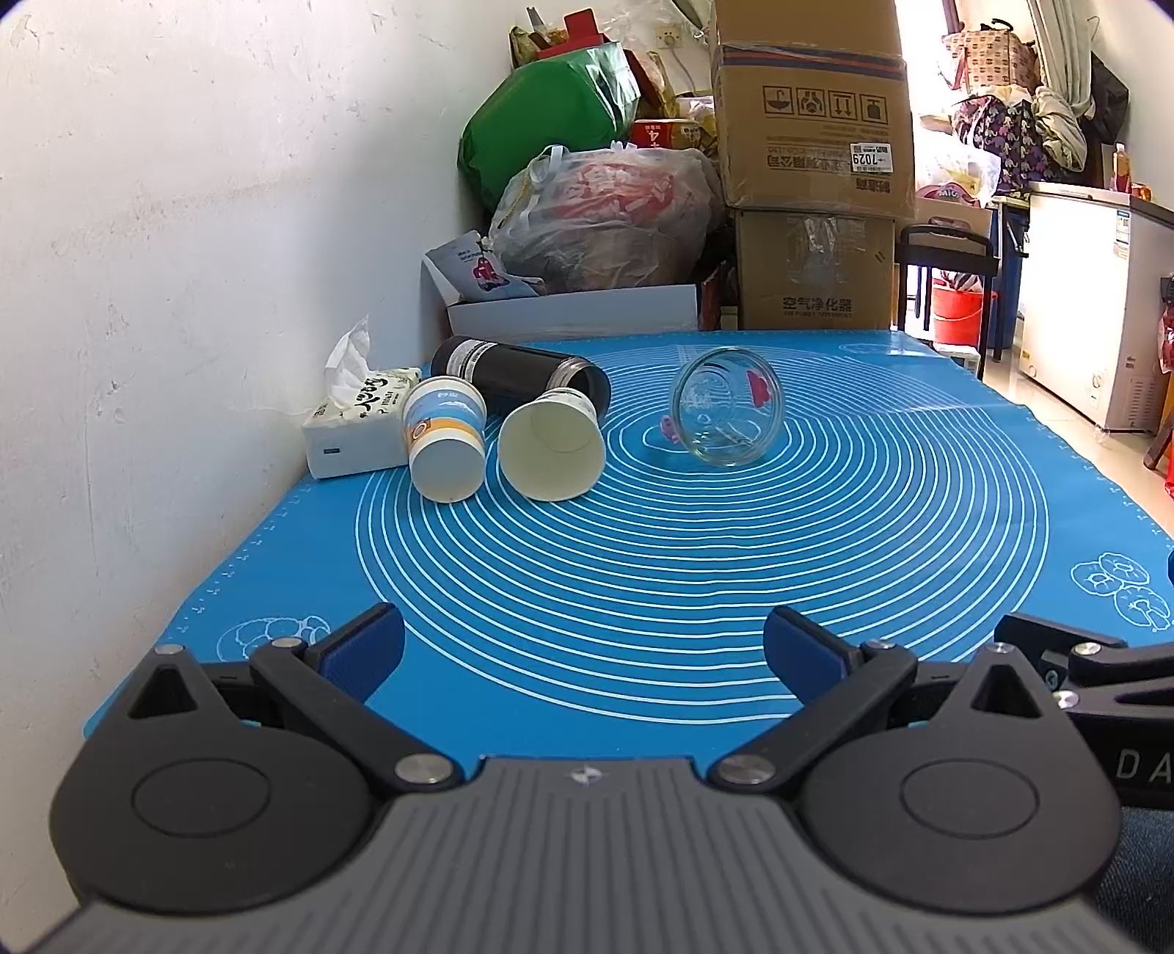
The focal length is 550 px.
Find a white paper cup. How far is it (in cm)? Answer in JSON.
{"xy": [552, 452], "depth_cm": 35.0}
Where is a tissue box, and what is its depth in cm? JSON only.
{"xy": [356, 439], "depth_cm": 41.6}
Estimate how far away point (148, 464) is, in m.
0.28
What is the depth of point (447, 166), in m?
0.79
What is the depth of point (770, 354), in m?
0.61
